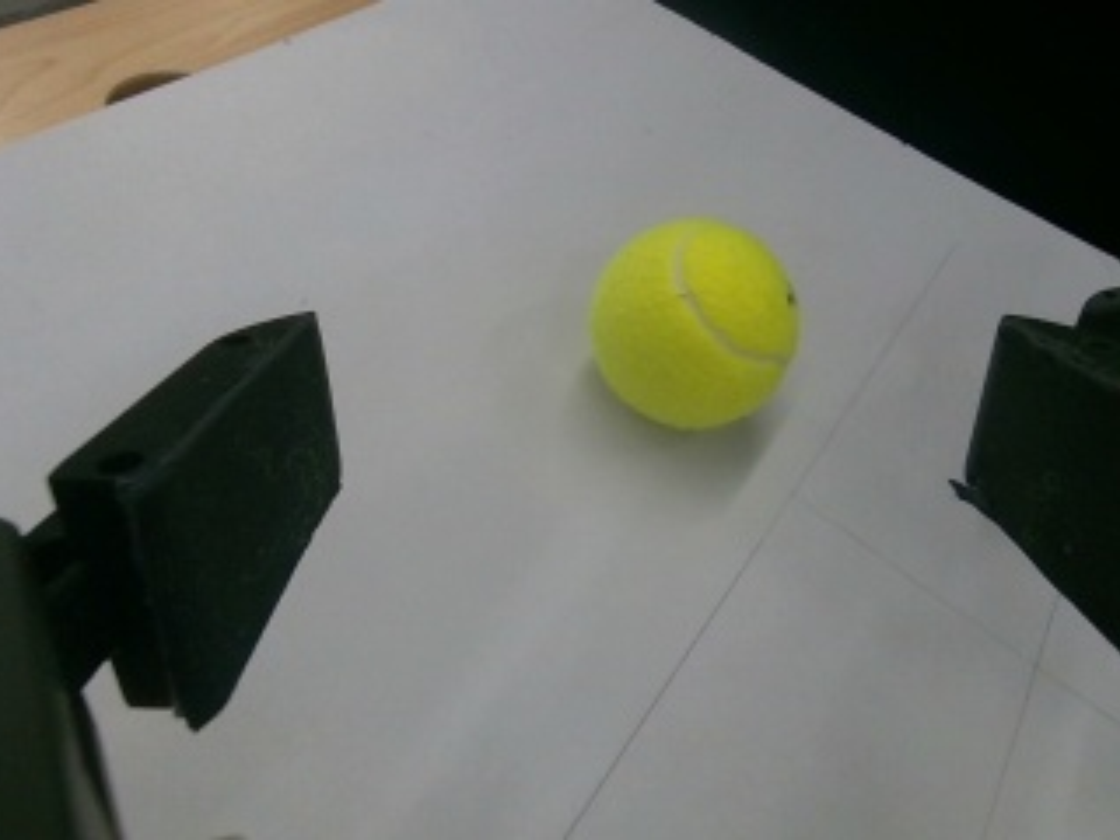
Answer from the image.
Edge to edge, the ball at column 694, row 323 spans 6 cm.
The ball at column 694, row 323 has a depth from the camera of 22 cm.
